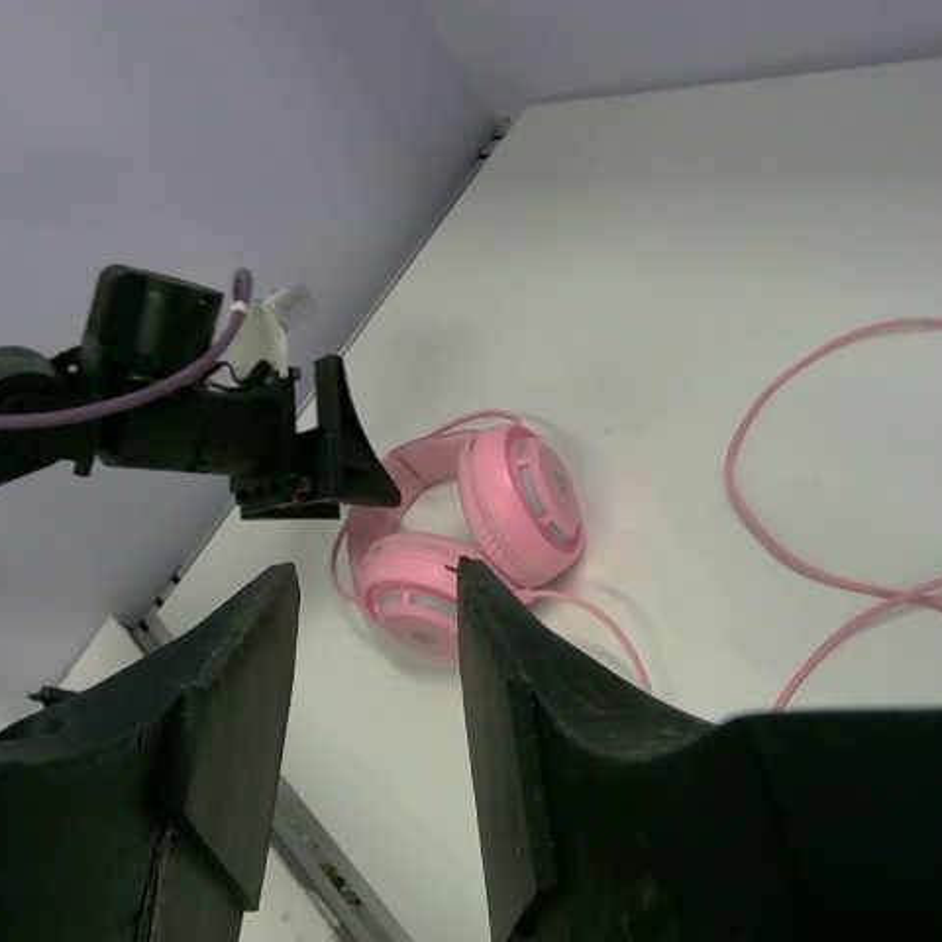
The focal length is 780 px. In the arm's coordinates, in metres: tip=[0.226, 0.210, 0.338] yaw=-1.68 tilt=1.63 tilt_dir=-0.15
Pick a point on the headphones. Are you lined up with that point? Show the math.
Headphones: pixel (470, 521)
Where the gripper would land if it went straight down: (817, 928)
Error right in the image ≈ -0.099 m
Error up in the image ≈ 0.213 m
Image right, in the arm's axes = (cos(yaw), sin(yaw)) = (cos(-1.68), sin(-1.68)) = (-0.109, -0.994)
Image up, in the arm's axes = (-sin(yaw), cos(yaw)) = (0.994, -0.109)
Move = error right * image right + error up * image up = -0.099 * (-0.109, -0.994) + 0.213 * (0.994, -0.109) = (0.223, 0.075) m
Target = tip + move = (0.226, 0.210) + (0.223, 0.075) = (0.449, 0.285) m
Length of the move = sqrt(0.223^2 + 0.075^2) = 0.235 m
Lined up (within 0.02 m)? 0.235 >= 0.02, so no
